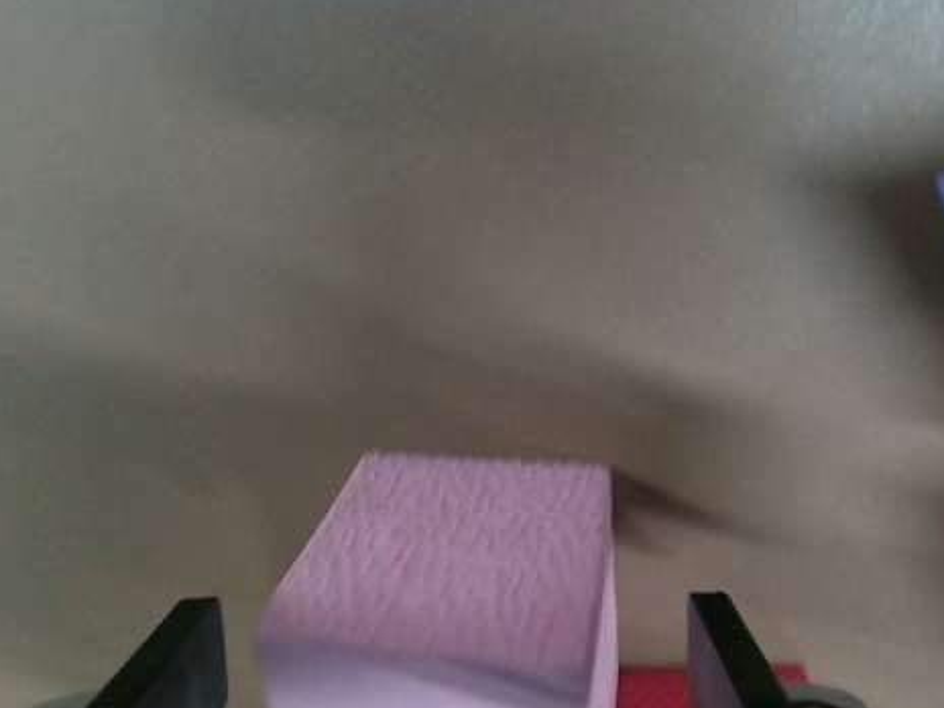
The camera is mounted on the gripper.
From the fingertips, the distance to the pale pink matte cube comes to four centimetres.
